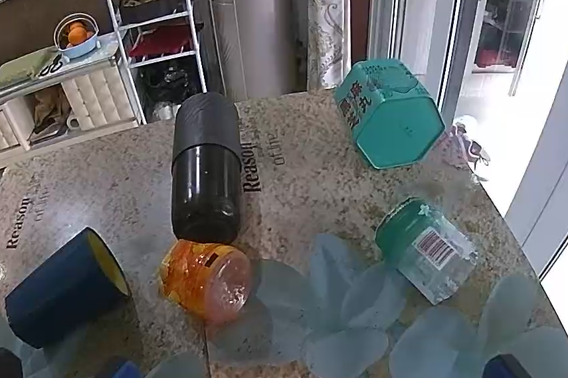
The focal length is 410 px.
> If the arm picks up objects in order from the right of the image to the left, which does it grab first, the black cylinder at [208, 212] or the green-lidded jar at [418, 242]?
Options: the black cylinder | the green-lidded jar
the green-lidded jar
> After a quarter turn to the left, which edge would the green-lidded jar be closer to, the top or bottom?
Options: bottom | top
top
